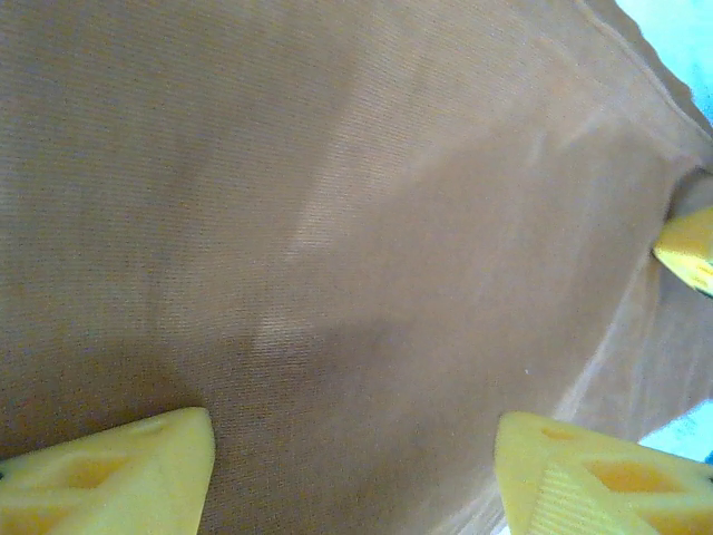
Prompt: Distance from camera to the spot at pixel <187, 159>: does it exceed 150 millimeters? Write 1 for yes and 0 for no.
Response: 0

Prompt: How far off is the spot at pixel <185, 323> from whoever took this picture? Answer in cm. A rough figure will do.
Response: 9 centimeters.

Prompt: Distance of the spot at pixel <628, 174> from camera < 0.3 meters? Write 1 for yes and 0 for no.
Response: 1

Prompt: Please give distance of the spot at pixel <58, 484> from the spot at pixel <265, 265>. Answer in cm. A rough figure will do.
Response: 5 centimeters.

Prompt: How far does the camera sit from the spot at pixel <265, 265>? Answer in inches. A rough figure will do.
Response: 4 inches.

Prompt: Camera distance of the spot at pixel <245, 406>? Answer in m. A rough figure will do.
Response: 0.10 meters.

